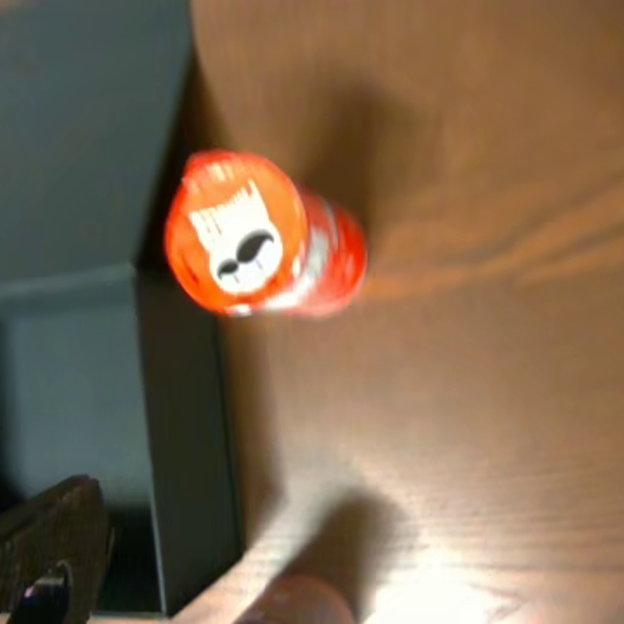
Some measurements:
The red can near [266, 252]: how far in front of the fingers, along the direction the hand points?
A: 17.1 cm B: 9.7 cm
A
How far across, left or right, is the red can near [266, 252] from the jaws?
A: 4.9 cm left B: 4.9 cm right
A
